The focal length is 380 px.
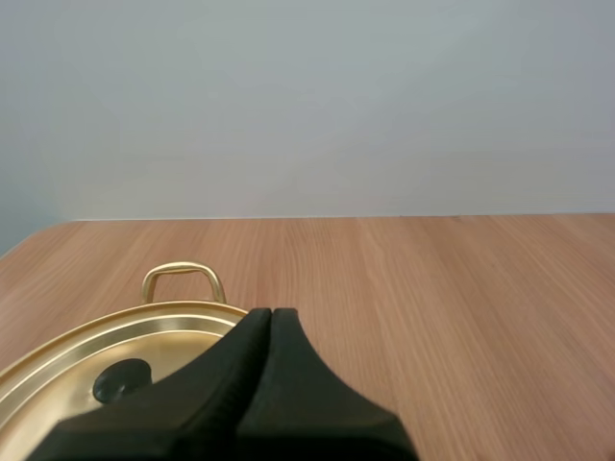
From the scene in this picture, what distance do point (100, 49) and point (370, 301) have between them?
0.39m

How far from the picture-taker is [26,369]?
195 millimetres

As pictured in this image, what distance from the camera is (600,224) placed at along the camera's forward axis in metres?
0.47

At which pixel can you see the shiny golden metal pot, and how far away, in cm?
[193,309], 23.8 cm

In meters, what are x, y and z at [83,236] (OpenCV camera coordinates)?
(-0.285, 0.009, 0.457)

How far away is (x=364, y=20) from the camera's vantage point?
38.8cm

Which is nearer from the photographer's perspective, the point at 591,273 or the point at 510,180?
the point at 591,273

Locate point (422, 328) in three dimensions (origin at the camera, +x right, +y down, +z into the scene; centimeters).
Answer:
(9.2, 8.5, 31.8)

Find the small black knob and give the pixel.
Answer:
(120, 381)

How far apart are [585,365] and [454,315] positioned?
0.10 meters

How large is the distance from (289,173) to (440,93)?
0.20 metres

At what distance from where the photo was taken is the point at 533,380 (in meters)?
0.27

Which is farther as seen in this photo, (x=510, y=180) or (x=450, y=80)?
(x=510, y=180)

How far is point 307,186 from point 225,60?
17.5 cm

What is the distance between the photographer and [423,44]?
1.314 ft

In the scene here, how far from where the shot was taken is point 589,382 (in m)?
0.27

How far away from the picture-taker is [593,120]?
0.44 meters

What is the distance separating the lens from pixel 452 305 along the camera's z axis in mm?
343

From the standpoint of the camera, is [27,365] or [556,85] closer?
[27,365]
